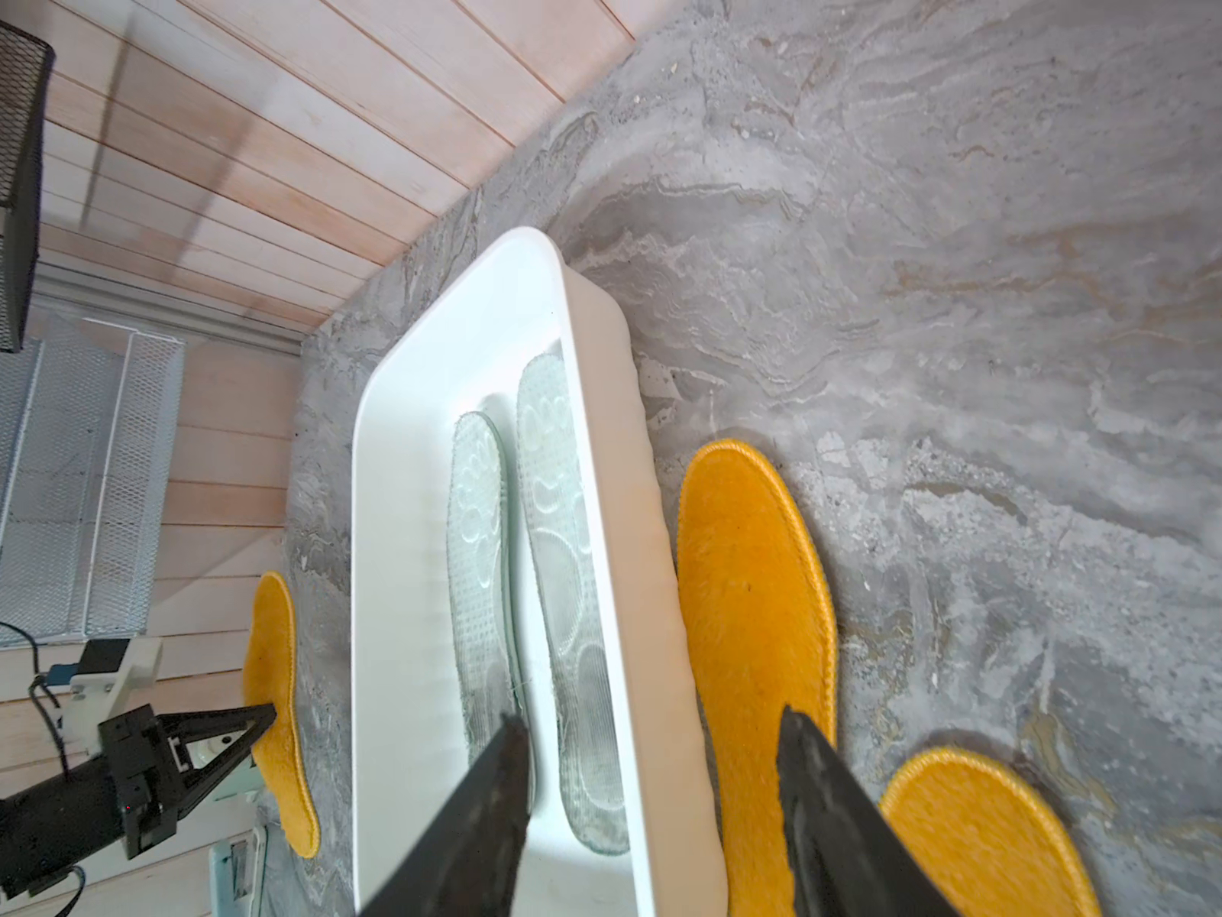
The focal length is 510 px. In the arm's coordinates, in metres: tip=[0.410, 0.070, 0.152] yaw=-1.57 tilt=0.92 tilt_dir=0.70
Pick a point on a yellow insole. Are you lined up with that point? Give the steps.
Yellow insole: at (752, 584)
Spot straight below the gripper: (893, 650)
Offset right in the picture ≈ -0.056 m
Offset up in the picture ≈ 0.022 m
Picture right, in the arm's axes = (cos(yaw), sin(yaw)) = (cos(-1.57), sin(-1.57)) = (0.001, -1.000)
Picture up, in the arm's axes = (-sin(yaw), cos(yaw)) = (1.000, 0.001)
Move = offset right · picture right + offset up · picture up = -0.056 · (0.001, -1.000) + 0.022 · (1.000, 0.001) = (0.022, 0.056) m
New position = tip + move = (0.410, 0.070) + (0.022, 0.056) = (0.432, 0.126) m
Distance to move = √(0.022² + 0.056²) = 0.060 m
Lined up (within 0.02 m)? 0.060 ≥ 0.02, so no
